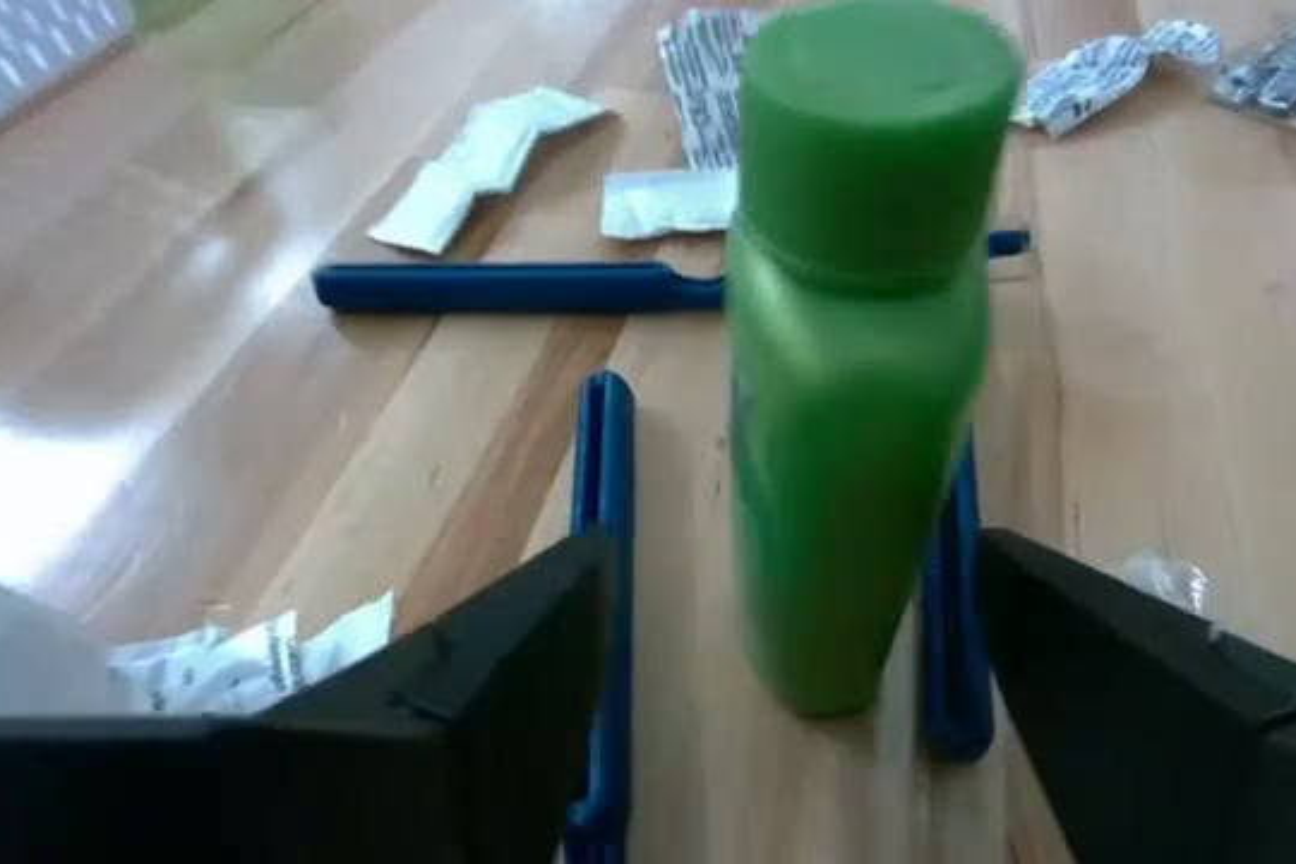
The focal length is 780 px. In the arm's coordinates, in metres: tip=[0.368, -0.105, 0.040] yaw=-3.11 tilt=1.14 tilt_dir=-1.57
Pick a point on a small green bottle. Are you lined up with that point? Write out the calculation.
Small green bottle: at (853, 361)
Going straight down, the gripper lands at: (796, 573)
Gap right in the picture ≈ -0.002 m
Gap up in the picture ≈ -0.016 m, after correcting for the viewing angle (in raw pixels, the point is above the landing spot)
Picture right, in the arm's axes = (cos(yaw), sin(yaw)) = (cos(-3.11), sin(-3.11)) = (-1.000, -0.032)
Picture up, in the arm's axes = (-sin(yaw), cos(yaw)) = (0.032, -1.000)
Move = gap right · picture right + gap up · picture up = -0.002 · (-1.000, -0.032) + (-0.016) · (0.032, -1.000) = (0.001, 0.016) m
Goal = tip + move = (0.368, -0.105) + (0.001, 0.016) = (0.369, -0.089) m
Distance to move = √(0.001² + 0.016²) = 0.016 m
Lined up (within 0.02 m)? 0.016 < 0.02, so yes
